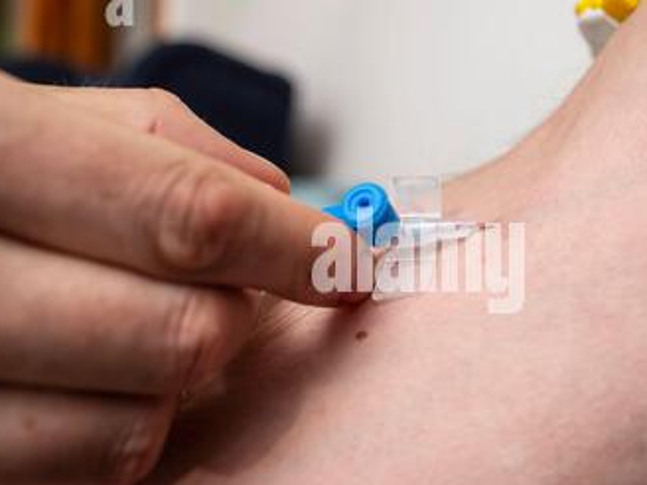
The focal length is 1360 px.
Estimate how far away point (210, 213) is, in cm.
19.3
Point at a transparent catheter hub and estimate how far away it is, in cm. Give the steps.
Position in the image: (401, 211)
Opposite edges: (326, 207), (482, 225)
Apparent size = √((482 − 326)² + (225 − 207)²) = 157 px
True size ≈ 2.8 cm
Distance = focal length × true size ÷ apparent size = 1360 × 2.8 ÷ 157 = 24.3 cm
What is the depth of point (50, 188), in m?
0.194
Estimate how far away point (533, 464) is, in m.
0.214
